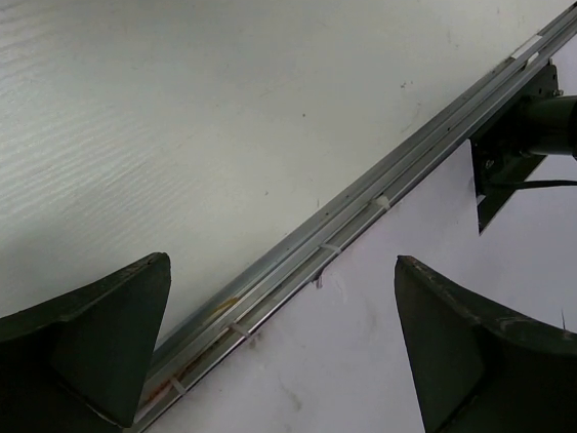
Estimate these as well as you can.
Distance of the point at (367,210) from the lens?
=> 13.1 inches from the camera.
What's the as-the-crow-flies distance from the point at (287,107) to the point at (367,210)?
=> Roughly 4.5 inches.
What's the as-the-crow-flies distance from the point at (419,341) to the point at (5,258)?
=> Straight line: 7.3 inches.
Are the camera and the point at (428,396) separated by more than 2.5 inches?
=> yes
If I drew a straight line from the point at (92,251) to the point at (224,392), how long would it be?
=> Somewhere around 5.1 inches.
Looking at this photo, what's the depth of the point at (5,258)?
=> Depth: 7.4 inches.
